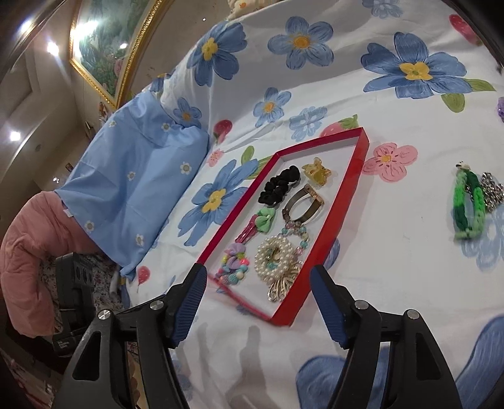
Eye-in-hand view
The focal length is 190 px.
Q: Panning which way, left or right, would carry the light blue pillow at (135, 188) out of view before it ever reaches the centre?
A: right
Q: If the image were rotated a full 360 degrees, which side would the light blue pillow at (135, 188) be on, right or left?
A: left
